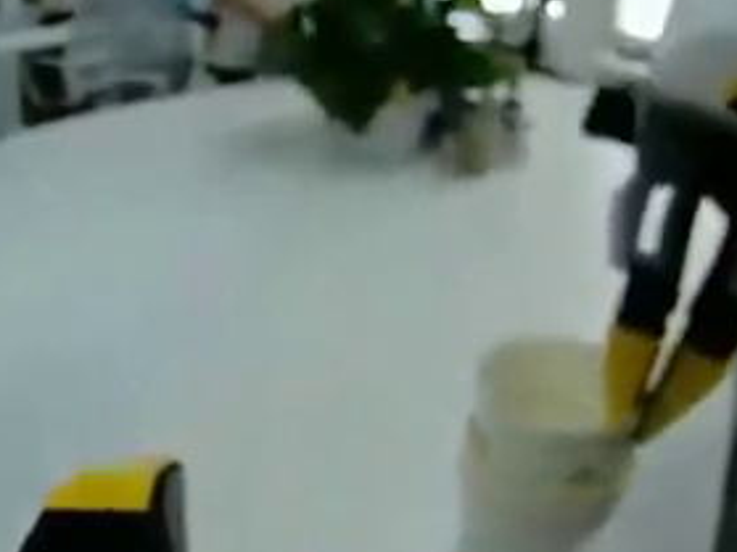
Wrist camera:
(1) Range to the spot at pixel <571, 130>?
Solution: roughly 1.196 metres
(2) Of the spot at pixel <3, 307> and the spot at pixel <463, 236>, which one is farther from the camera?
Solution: the spot at pixel <463, 236>
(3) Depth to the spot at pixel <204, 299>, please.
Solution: roughly 0.500 metres
